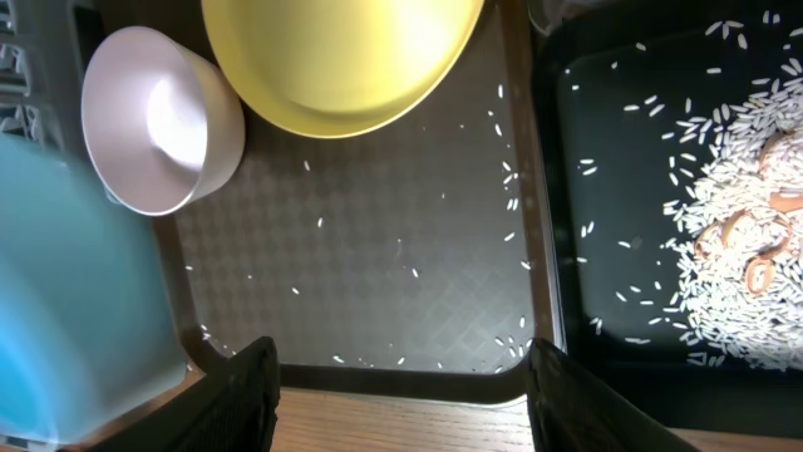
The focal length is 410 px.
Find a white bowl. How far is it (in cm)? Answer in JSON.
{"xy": [159, 102], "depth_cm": 31.0}
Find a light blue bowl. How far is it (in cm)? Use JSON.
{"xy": [90, 349], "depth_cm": 29.4}
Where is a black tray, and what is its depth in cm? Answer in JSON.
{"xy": [729, 397], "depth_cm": 19.8}
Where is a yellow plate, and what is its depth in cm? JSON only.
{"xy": [333, 63], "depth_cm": 25.3}
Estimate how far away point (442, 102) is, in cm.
23.3
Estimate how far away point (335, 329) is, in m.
0.289
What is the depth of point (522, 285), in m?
0.235
